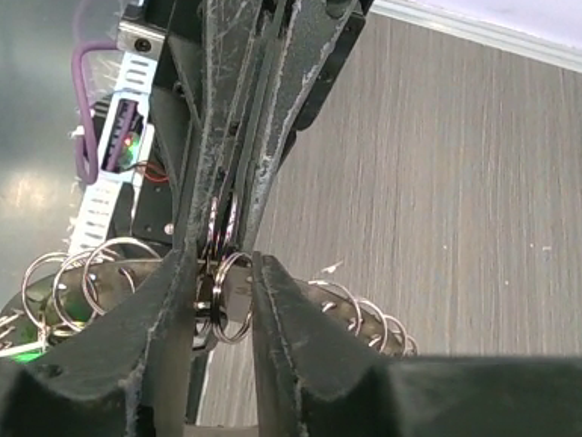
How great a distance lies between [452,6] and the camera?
74.3cm

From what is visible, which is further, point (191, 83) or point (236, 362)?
point (236, 362)

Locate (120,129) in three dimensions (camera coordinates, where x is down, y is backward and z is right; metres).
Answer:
(-0.087, -0.560, -0.166)

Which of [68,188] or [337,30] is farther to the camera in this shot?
[68,188]

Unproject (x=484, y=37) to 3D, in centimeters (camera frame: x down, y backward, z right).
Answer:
(-22.1, -73.5, 23.4)

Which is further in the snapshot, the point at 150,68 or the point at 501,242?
the point at 501,242

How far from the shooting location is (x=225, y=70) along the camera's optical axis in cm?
15.5

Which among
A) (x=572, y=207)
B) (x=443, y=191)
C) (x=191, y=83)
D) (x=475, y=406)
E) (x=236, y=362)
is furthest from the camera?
(x=572, y=207)

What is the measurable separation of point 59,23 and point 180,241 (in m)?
0.508

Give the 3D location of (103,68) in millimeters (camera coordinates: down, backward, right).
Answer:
(-151, -574, -188)

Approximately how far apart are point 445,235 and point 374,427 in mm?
606

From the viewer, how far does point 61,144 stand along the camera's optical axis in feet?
1.757

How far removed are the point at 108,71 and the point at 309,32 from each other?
1.525 feet

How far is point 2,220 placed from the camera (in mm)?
498

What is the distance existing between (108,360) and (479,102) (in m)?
0.681

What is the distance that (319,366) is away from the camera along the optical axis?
0.078 metres

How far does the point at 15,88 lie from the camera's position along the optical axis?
1.771 ft

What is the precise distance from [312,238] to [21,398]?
1.798 feet

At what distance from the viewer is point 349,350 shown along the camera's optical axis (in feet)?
0.283

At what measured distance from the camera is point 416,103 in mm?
670

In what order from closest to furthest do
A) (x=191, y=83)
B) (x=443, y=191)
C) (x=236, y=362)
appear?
1. (x=191, y=83)
2. (x=236, y=362)
3. (x=443, y=191)

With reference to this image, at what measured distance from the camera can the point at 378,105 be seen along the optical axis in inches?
25.78

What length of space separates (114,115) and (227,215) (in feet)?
1.462
